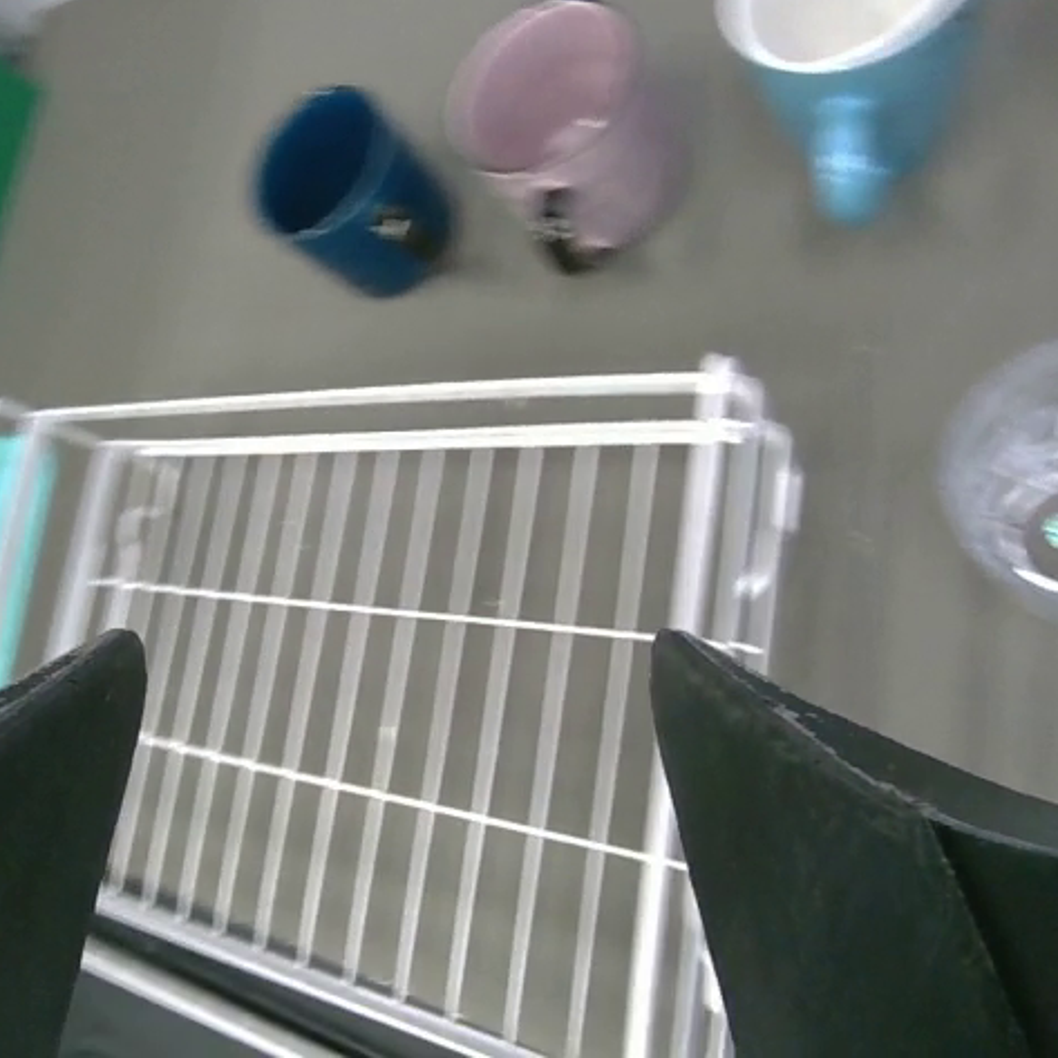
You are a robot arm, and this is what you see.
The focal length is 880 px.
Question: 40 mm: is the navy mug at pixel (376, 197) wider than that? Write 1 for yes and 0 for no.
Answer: 1

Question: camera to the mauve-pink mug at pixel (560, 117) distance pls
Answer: 46.2 cm

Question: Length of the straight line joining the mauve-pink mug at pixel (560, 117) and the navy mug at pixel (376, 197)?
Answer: 11.1 cm

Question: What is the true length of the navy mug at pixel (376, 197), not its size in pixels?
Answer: 11.6 cm

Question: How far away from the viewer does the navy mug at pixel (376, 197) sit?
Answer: 44.2 cm

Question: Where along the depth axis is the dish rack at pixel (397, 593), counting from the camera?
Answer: 47.4 cm

